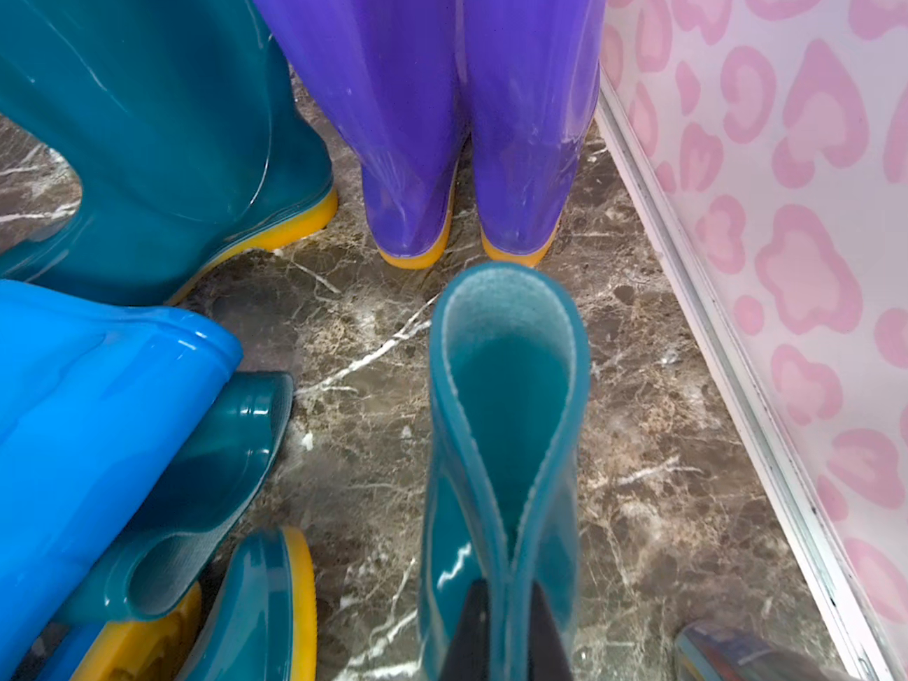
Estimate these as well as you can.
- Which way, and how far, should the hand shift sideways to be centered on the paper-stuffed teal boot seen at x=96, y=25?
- Something like 16.0 centimeters left.
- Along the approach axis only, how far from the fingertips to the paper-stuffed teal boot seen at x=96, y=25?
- Around 15.3 centimeters to go.
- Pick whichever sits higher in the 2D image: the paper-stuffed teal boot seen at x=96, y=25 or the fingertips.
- The paper-stuffed teal boot seen at x=96, y=25 is higher in the 2D image.
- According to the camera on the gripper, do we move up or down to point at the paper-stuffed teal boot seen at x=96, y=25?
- It's up.
